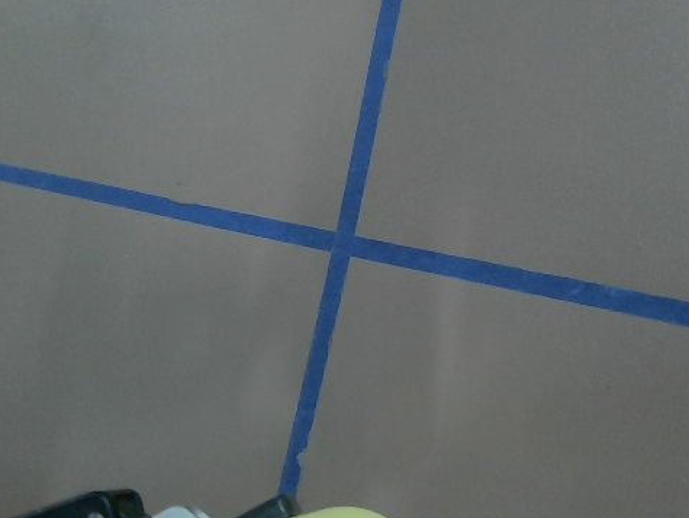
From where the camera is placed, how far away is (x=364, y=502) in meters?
0.304

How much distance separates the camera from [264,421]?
32.7 centimetres

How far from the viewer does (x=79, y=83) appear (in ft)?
1.279

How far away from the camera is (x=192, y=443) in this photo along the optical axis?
13.43 inches

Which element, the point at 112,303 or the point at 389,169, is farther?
the point at 112,303

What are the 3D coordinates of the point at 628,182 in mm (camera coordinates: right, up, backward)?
(119, 32, -276)

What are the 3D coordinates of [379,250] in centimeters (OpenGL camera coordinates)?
(1.6, 0.4, -31.4)

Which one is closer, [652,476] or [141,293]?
[652,476]

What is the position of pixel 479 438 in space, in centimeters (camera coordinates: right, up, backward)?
(5.9, -7.9, -28.8)

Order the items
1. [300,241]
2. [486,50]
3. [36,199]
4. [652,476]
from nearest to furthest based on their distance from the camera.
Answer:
[652,476]
[486,50]
[300,241]
[36,199]

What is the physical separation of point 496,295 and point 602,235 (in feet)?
0.167

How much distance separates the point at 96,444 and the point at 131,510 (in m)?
0.185

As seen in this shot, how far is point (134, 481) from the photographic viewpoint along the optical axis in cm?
35.2

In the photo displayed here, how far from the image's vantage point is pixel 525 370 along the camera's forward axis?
28.4 centimetres

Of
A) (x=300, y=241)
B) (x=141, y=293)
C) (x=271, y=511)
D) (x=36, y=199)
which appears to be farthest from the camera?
(x=36, y=199)

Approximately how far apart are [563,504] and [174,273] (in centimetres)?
22.0

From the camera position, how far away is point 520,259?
289 mm

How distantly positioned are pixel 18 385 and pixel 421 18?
0.295 metres

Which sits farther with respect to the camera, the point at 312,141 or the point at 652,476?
the point at 312,141

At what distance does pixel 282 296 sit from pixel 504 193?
11.7 centimetres

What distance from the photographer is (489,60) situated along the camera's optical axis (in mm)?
304

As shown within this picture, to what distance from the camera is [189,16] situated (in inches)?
14.42

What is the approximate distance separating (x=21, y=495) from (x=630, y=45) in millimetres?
387
